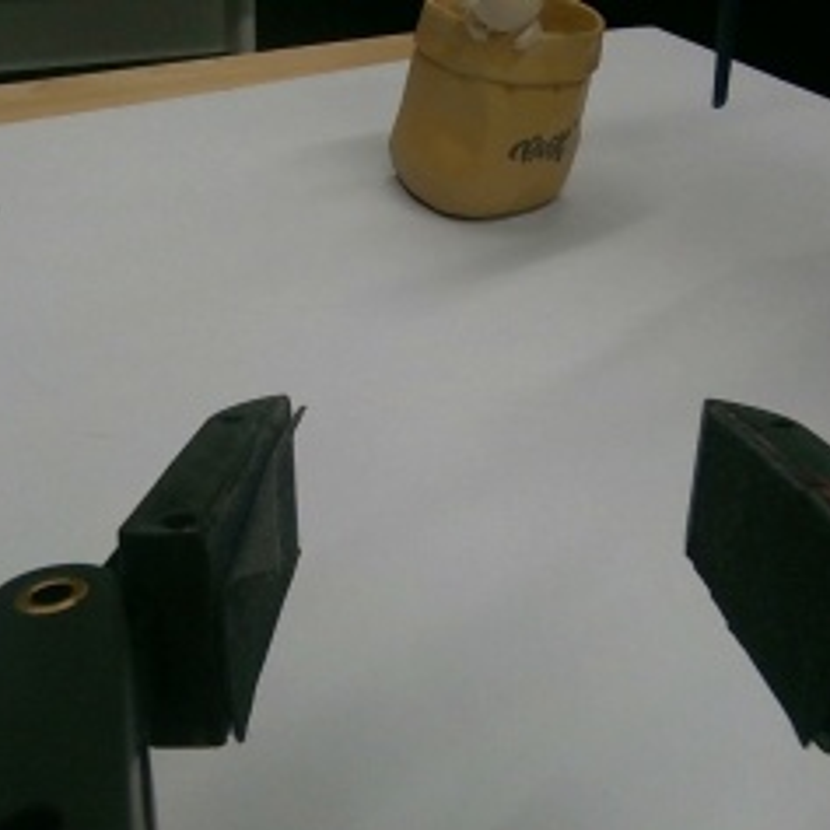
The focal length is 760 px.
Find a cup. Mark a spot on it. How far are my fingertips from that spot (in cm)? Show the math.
Where the fingertips would meet: at (485, 471), depth ≈ 11.4 cm
Cup: at (492, 106), depth ≈ 30.2 cm
Ahead = object depth - fingertip depth = 30.2 - 11.4 = 18.8 cm
Right of the fingertips ≈ 1.9 cm
Down from the fingertips ≈ -13.3 cm
Distance = √(ahead² + right² + down²) = √(18.8² + 1.9² + (-13.3)²) = 23.1 cm
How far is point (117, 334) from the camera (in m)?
0.249
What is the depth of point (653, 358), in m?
0.280
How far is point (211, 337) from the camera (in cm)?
25.5
